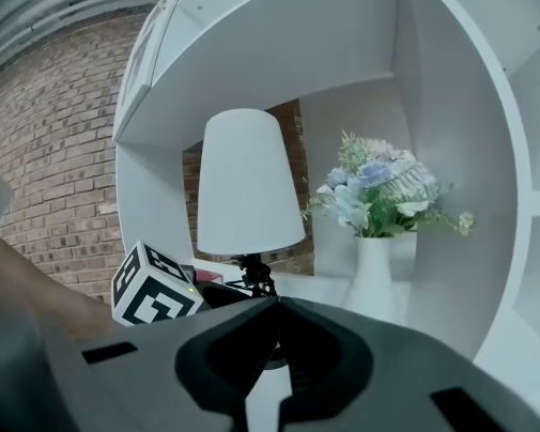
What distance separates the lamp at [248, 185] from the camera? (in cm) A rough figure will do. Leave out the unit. 17
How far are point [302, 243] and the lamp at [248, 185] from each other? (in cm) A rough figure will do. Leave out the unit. 76
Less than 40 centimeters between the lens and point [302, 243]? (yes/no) No.
